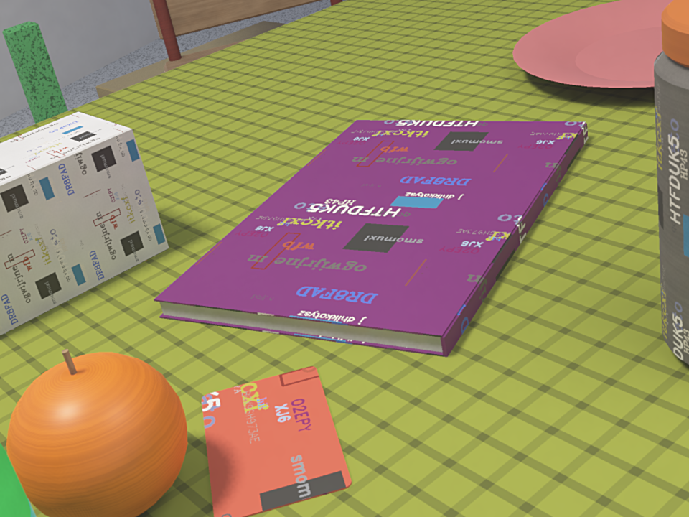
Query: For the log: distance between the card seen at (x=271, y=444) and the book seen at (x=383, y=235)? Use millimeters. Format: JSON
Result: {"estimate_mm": 160}
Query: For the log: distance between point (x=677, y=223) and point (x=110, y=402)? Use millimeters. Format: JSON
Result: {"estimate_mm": 219}
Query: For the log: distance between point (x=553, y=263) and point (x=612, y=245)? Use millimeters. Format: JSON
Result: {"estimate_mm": 32}
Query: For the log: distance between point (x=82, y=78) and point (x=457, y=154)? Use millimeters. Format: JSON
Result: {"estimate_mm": 3556}
